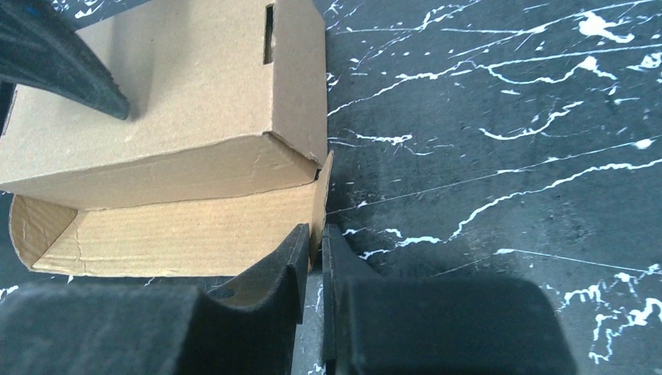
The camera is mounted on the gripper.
| pixel (575, 276) distance from viewpoint | 12.5 centimeters |
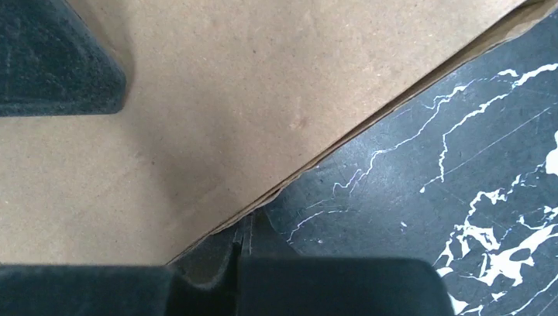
| pixel (373, 61) distance from viewpoint | 8.9 centimeters |
